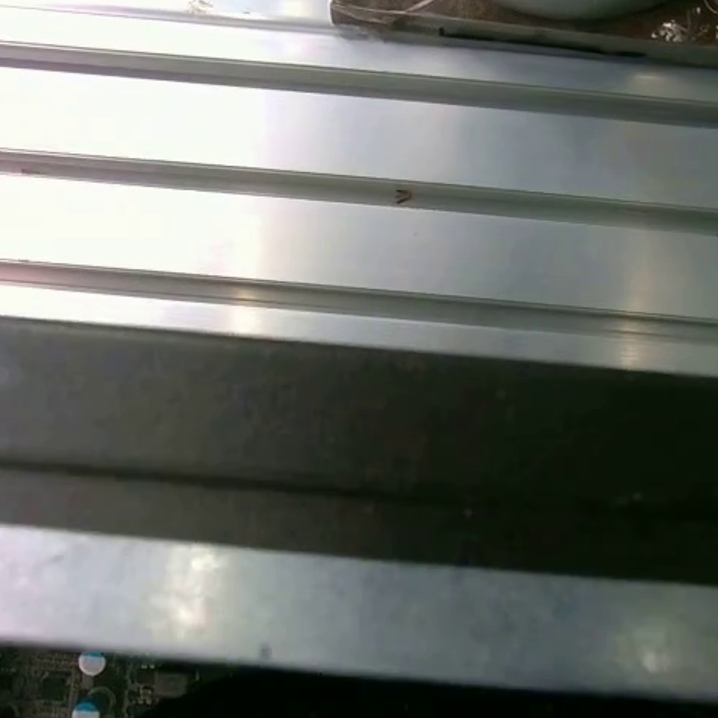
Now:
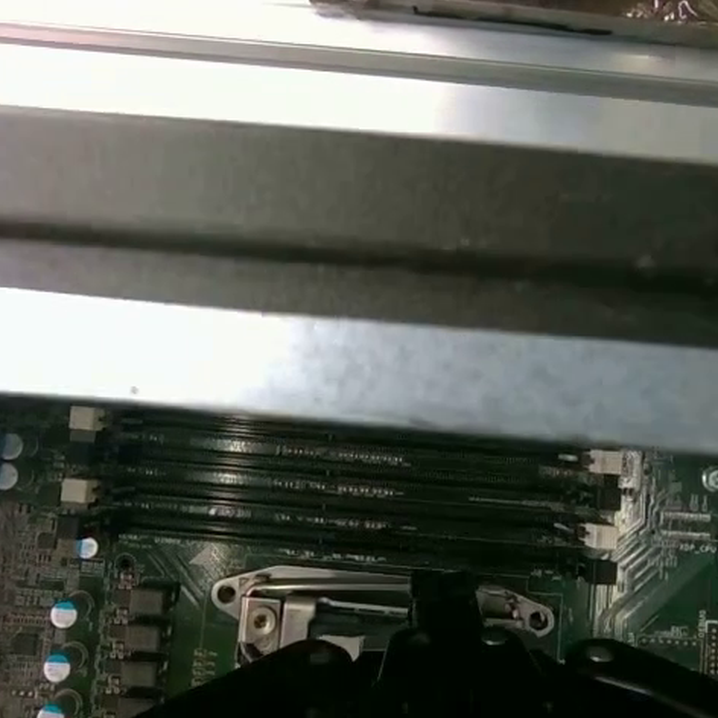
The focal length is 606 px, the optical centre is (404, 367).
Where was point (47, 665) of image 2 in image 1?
[76, 713]
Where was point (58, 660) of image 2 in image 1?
[87, 709]
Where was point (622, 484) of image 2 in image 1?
hidden
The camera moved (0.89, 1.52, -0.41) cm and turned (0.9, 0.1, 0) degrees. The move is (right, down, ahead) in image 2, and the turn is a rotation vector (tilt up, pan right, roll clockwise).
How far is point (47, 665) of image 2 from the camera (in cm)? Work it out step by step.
Match in image 1: (76, 713)
Lens distortion: small
Corrected for the turn = (76, 713) rotated by (-0.9, -0.1, 0) degrees = (72, 726)
Disparity in y = 726 − 665 = 61 px
Pixels from centre = 726 − 367 = 359 px
Depth = (focal length × move down − pixels from centre × move ahead) / disparity = (606 × 1.52 − 359 × (-0.41)) / 61 = (921.12 − (-147.19)) / 61 = 1068.31 / 61 = 17.5 cm
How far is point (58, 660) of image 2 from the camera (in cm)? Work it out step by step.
Match in image 1: (87, 709)
Lens distortion: small
Corrected for the turn = (87, 709) rotated by (-0.9, -0.1, 0) degrees = (83, 722)
Disparity in y = 722 − 660 = 62 px
Pixels from centre = 722 − 367 = 355 px
Depth = (focal length × move down − pixels from centre × move ahead) / disparity = (606 × 1.52 − 355 × (-0.41)) / 62 = (921.12 − (-145.55)) / 62 = 1066.67 / 62 = 17.2 cm
